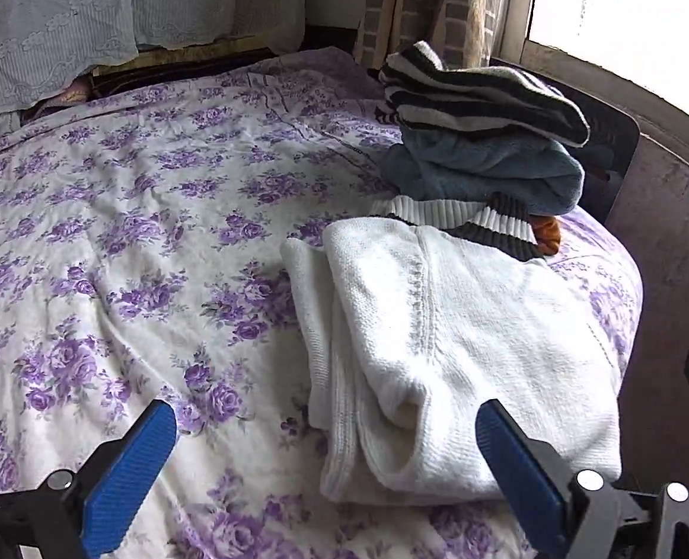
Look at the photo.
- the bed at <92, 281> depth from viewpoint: 0.244 metres
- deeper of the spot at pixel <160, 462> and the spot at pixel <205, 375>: the spot at pixel <205, 375>
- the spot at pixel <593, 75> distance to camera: 0.543 metres
